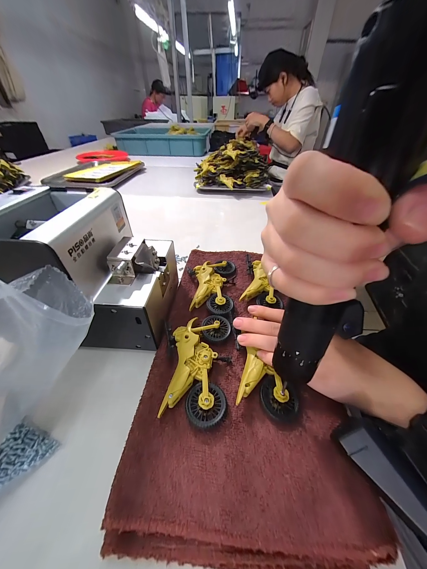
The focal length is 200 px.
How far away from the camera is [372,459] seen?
145mm

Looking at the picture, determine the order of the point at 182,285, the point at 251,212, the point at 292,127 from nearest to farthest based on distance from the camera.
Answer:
the point at 182,285, the point at 251,212, the point at 292,127

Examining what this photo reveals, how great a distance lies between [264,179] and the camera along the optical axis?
67.1cm

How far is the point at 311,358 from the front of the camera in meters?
0.142

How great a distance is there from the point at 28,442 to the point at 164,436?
0.108m

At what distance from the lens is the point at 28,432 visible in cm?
16.7

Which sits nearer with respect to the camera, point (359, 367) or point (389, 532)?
point (389, 532)

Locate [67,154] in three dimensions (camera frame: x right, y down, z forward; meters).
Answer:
(-0.823, -0.732, 1.127)

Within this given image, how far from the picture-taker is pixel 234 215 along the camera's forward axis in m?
0.659

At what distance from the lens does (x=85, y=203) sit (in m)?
0.200

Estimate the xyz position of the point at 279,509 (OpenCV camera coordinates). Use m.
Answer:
(0.046, 0.158, 0.140)

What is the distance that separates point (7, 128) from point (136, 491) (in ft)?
8.496

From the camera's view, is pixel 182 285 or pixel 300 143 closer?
pixel 182 285

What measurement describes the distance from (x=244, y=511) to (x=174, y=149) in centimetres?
127.6

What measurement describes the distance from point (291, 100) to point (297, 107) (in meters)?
0.129

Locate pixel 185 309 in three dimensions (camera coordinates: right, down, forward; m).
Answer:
(-0.039, 0.034, 0.278)

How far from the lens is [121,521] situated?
0.133 m

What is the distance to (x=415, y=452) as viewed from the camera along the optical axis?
14.0 cm

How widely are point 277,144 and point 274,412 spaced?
1295 millimetres

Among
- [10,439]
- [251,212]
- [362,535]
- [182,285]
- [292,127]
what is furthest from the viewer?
[292,127]

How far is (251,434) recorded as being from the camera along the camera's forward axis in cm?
17.6

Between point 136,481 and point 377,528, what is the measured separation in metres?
0.171
